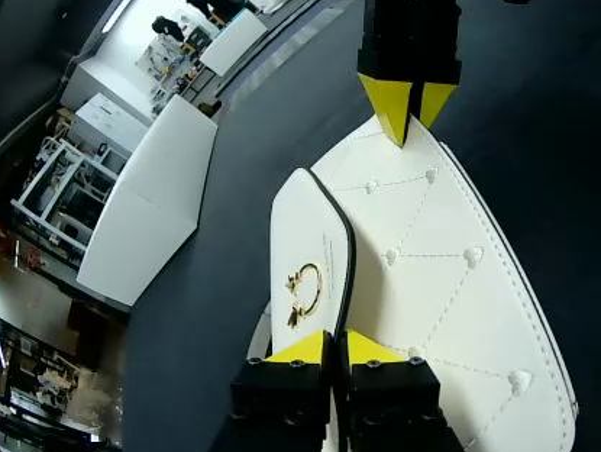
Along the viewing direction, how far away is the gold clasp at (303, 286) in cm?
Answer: 16.1 centimetres
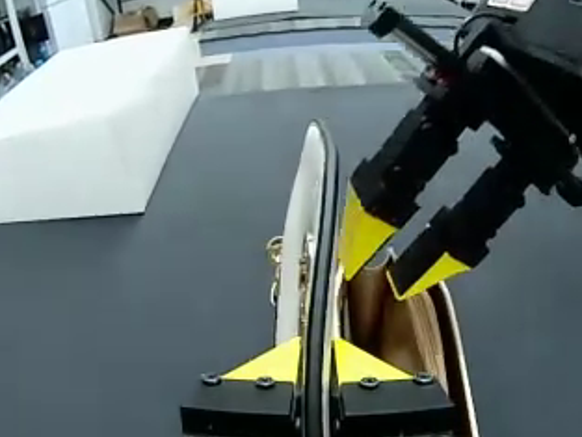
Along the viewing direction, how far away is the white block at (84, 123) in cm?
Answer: 41.1 centimetres
